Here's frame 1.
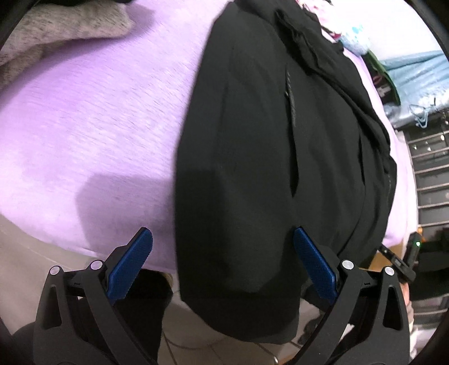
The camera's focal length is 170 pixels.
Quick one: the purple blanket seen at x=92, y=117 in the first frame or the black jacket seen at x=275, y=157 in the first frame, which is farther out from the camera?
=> black jacket
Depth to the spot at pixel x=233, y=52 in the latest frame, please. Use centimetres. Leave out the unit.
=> 11.7
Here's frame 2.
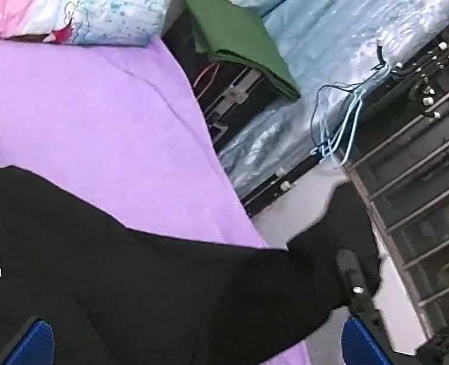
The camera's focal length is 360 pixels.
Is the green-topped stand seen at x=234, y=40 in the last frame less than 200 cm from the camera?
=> yes
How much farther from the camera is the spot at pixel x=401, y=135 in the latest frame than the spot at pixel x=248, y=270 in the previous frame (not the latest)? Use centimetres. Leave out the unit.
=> 101.7
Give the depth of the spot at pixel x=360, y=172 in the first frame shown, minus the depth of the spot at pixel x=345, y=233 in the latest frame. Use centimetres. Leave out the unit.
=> -11.0
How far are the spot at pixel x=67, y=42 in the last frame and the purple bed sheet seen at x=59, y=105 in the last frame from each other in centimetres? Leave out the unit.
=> 23.3
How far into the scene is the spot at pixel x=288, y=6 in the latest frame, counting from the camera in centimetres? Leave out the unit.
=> 127.2
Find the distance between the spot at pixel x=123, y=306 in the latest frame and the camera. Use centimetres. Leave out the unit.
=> 46.4
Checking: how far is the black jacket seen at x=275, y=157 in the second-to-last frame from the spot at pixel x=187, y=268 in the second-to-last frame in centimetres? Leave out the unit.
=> 9.9
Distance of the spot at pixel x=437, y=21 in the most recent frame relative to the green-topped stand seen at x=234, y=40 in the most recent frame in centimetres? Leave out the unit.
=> 63.6
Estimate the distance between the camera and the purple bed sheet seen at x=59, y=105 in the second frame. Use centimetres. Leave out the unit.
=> 66.7
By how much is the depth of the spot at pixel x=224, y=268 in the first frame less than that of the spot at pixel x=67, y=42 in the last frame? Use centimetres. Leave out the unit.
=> 68.8
